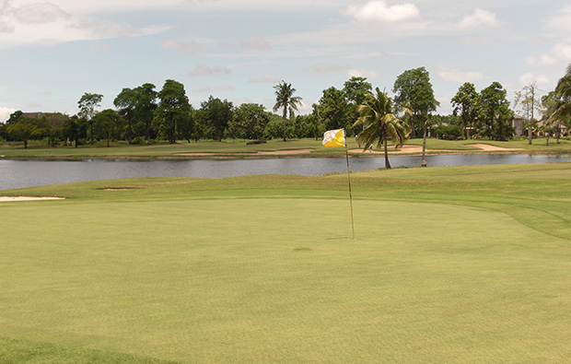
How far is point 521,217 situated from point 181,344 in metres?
14.7

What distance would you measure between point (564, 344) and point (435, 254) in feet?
16.4

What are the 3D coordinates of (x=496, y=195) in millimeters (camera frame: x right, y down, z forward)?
(10373, 678, 25422)

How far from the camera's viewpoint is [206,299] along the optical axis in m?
7.23

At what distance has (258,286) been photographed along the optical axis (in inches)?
310

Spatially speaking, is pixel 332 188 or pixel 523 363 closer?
pixel 523 363

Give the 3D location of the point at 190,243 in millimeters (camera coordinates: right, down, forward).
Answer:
(-2139, 1385, 11625)

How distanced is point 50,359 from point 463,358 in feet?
13.7

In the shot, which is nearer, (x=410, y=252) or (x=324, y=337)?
(x=324, y=337)

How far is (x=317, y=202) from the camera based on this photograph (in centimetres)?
2222

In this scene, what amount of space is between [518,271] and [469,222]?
6.74 metres

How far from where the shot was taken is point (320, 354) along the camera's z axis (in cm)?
535

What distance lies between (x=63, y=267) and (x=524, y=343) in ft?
24.5

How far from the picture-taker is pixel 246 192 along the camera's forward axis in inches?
1161

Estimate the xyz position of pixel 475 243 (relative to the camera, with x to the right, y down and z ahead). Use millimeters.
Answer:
(4383, 1422, 11938)

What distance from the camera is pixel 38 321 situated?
6.40 m

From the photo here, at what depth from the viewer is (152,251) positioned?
10734 mm

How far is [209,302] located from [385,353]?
106 inches

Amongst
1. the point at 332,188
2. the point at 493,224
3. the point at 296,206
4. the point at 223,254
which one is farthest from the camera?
the point at 332,188

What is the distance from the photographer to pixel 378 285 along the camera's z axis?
7.93 metres

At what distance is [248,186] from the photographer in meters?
33.2

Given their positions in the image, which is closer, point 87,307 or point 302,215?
point 87,307

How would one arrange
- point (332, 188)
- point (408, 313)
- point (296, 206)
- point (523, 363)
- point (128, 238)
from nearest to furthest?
point (523, 363)
point (408, 313)
point (128, 238)
point (296, 206)
point (332, 188)
